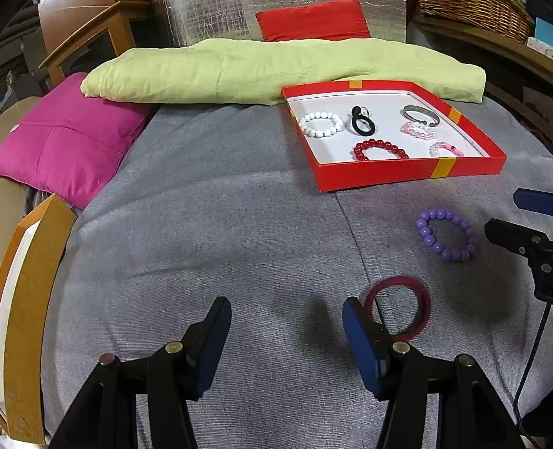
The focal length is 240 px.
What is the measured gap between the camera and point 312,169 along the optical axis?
22.3 centimetres

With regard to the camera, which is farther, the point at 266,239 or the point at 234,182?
the point at 234,182

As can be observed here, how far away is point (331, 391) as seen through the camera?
11.1 centimetres

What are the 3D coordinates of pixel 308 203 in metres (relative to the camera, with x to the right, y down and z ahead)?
(0.029, -0.019, 0.211)

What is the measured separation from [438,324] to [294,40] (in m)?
0.776

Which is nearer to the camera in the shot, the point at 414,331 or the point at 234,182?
the point at 414,331

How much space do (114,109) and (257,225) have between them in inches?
15.47

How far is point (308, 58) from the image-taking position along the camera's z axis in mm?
354

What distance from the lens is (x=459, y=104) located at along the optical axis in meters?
0.362

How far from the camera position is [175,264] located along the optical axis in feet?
0.610

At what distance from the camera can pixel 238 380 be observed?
0.405ft

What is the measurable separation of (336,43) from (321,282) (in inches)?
19.13

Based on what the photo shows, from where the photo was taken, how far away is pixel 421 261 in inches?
6.06

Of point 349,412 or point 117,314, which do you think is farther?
point 117,314

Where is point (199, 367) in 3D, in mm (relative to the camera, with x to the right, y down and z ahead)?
(-27, 48, 66)

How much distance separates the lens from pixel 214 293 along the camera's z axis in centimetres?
16.3

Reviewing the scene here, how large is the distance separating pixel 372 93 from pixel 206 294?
42.7 centimetres

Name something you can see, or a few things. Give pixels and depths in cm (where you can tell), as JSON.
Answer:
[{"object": "magenta pillow", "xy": [65, 143]}, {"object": "lime-green cushion", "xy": [269, 74], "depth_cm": 34.3}, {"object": "red pillow", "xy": [314, 20]}]
